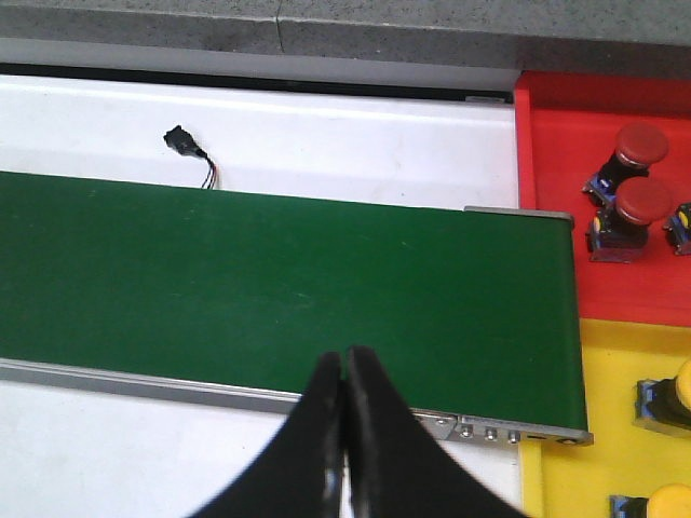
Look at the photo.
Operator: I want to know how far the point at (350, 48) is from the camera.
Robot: 47.9 centimeters
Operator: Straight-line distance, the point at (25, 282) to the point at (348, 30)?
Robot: 32.6 centimeters
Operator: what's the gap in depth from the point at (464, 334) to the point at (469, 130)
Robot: 16.4 centimeters
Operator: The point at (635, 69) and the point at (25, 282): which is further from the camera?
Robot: the point at (635, 69)
